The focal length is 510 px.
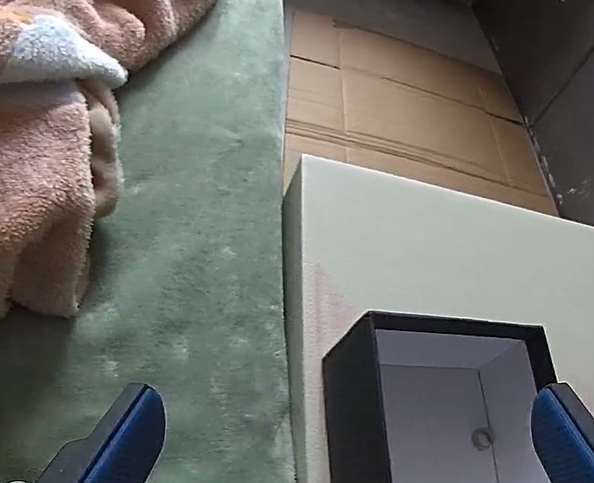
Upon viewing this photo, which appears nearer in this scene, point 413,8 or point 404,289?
point 404,289

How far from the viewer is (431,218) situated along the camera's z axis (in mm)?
338

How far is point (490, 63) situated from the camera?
1.434m

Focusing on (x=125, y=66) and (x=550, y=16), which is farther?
(x=550, y=16)

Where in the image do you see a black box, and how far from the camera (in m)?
(457, 330), 0.228 m

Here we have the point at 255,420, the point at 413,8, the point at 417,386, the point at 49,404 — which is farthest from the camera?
the point at 413,8

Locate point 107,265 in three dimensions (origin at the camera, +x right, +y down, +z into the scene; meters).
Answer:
(-0.098, 0.012, 0.248)

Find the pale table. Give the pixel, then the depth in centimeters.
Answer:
[465, 236], 33.8 centimeters

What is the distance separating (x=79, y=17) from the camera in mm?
273

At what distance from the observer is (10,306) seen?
21.6 cm

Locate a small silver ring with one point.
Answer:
(479,438)

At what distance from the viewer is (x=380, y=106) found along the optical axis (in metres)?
1.130

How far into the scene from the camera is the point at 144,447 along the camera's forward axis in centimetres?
10.2

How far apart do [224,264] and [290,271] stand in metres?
0.041

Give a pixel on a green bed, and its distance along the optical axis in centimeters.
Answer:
[194,335], 24.3 centimeters

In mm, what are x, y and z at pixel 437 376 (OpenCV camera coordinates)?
(77, 75, 266)

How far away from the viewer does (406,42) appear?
1.347m

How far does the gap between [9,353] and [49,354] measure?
2.0 cm

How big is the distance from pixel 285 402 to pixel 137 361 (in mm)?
75

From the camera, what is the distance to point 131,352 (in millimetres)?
226

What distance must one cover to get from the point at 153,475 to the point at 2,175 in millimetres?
146
